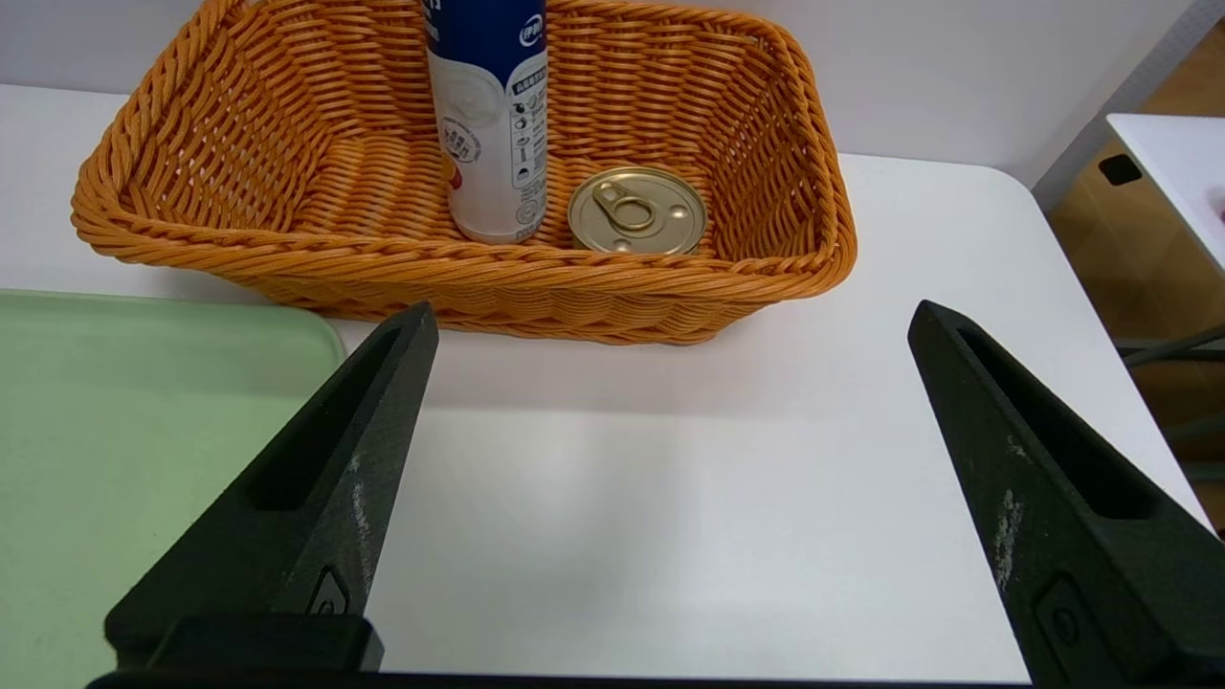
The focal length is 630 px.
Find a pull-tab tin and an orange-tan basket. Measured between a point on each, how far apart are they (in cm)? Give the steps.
Pull-tab tin: at (635, 211), depth ≈ 30.8 cm
Orange-tan basket: at (478, 277), depth ≈ 22.6 cm
Difference in the image plane ≈ 7.3 cm
Depth difference = 30.8 - 22.6 = 8.2 cm
Total distance = √(difference in the image plane² + depth difference²) = √(7.3² + 8.2²) = 11.0 cm
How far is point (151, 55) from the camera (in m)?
0.369
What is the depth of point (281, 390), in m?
0.287
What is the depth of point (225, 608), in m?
0.061
